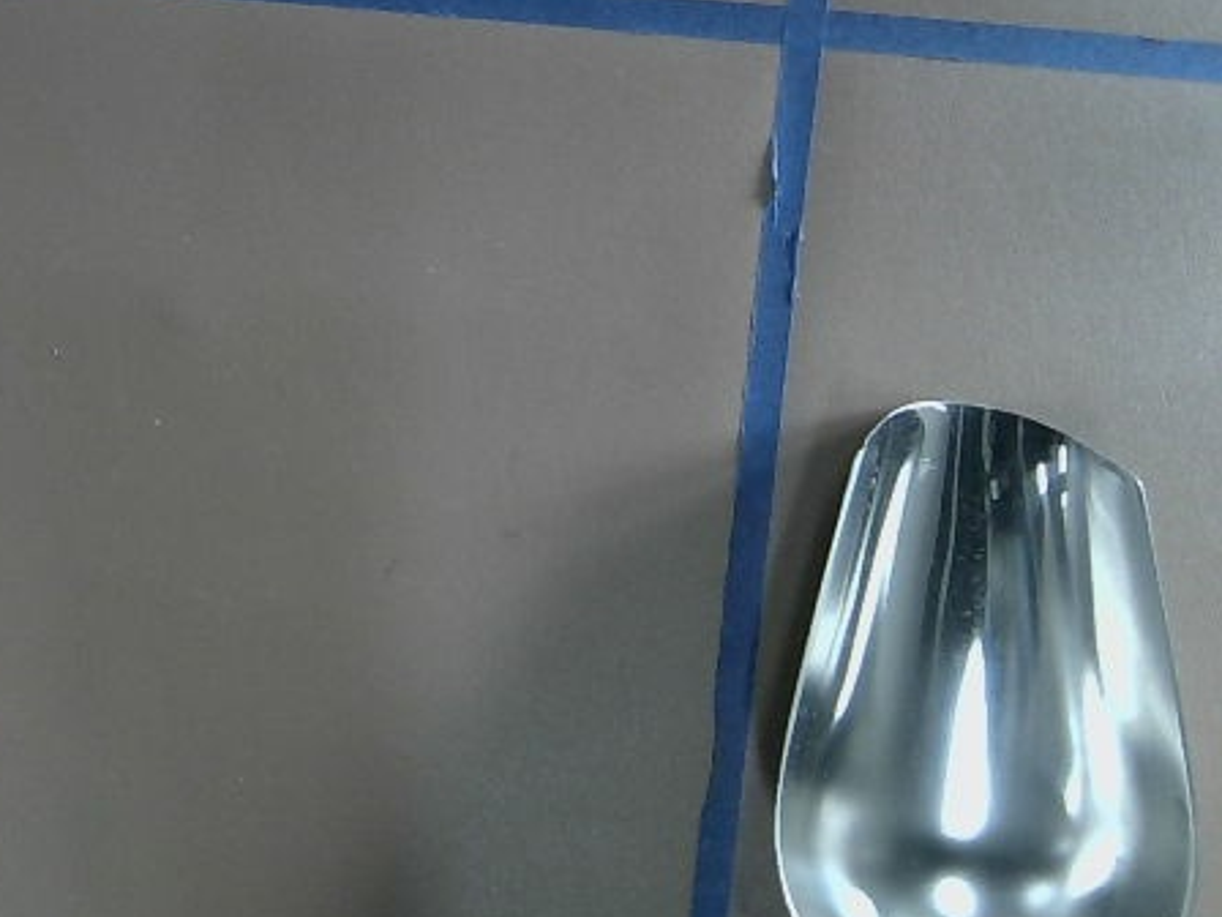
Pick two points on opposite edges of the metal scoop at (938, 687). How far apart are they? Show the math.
Real size ~ 9.3 cm
Endpoints: (795, 687), (1176, 687)
Size in pixels = 1176 - 795 = 381 px
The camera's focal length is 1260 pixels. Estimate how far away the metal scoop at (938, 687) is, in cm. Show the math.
Distance from the camera = focal length * real size / size in pixels = 1260 * 9.3 / 381 = 30.8 cm
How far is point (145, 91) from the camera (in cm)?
32.9
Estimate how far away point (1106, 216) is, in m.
0.32
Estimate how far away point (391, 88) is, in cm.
32.7
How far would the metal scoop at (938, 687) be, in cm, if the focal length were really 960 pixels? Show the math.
Distance from the camera = focal length * real size / size in pixels = 960 * 9.3 / 381 = 23.4 cm
